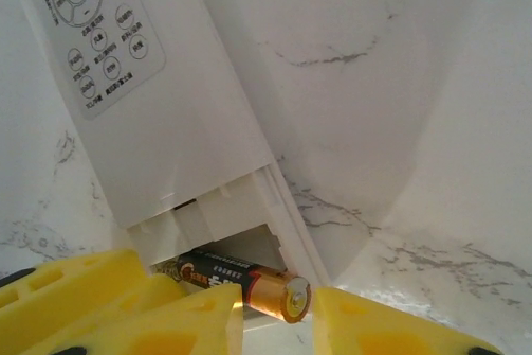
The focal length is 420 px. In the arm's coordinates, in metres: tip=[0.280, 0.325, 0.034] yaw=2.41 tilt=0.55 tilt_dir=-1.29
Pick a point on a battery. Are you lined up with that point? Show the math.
Battery: at (279, 295)
Going straight down, the gripper lands at: (287, 297)
Gap right in the picture ≈ -0.001 m
Gap up in the picture ≈ 0.001 m
Picture right, in the arm's axes = (cos(yaw), sin(yaw)) = (cos(2.41), sin(2.41)) = (-0.744, 0.668)
Picture up, in the arm's axes = (-sin(yaw), cos(yaw)) = (-0.668, -0.744)
Move = gap right × picture right + gap up × picture up = -0.001 × (-0.744, 0.668) + 0.001 × (-0.668, -0.744) = (0.000, -0.001) m
Target = tip + move = (0.280, 0.325) + (0.000, -0.001) = (0.280, 0.324) m
Distance to move = √(0.000² + (-0.001)²) = 0.001 m
Lined up (within 0.02 m)? 0.001 < 0.02, so yes
